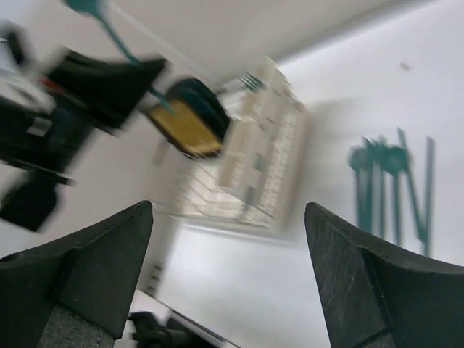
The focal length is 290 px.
the spoon at (395,159) left-right relation to gripper = Right
the spoon at (395,159) offset from the fingertips along pointing direction = 21.4cm
